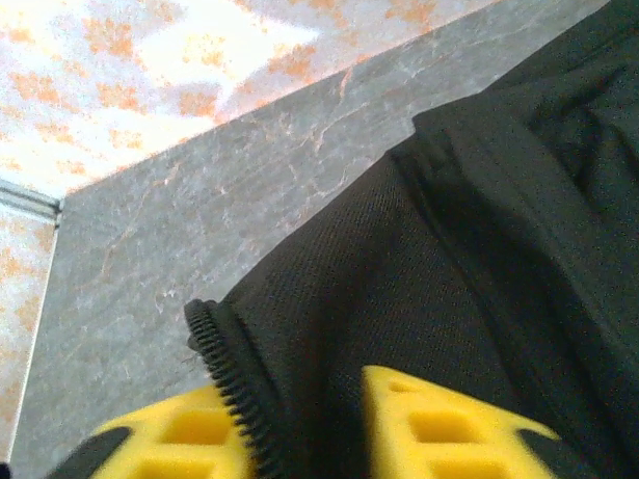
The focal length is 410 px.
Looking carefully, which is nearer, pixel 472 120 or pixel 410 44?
pixel 472 120

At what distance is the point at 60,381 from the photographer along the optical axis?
558mm

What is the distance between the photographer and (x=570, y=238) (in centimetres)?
15.2

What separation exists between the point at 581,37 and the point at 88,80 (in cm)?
49.1

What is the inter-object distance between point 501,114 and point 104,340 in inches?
21.29

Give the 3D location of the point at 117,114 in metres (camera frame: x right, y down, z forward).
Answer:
(-0.265, -0.164, 0.529)

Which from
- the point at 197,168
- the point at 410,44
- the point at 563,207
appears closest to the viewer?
the point at 563,207

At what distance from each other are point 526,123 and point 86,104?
51.8 cm

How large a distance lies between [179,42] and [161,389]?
0.38 meters

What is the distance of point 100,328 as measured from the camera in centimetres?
54.6

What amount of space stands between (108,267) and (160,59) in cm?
30.0

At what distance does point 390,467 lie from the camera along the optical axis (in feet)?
0.21

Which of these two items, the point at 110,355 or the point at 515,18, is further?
the point at 110,355

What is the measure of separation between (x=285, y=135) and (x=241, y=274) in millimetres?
167

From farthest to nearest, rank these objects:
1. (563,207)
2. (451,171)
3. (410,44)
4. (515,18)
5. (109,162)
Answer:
(109,162)
(410,44)
(515,18)
(451,171)
(563,207)

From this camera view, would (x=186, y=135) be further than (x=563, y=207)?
Yes

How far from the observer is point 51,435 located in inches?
21.07

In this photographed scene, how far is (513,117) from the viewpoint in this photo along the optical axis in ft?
0.61

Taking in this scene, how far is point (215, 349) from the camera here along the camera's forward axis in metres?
0.07

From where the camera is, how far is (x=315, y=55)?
1.445ft

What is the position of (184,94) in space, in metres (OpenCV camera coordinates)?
(-0.166, -0.179, 0.495)

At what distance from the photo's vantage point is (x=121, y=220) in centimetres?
59.3

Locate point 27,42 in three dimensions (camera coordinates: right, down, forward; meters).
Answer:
(-0.305, -0.206, 0.418)
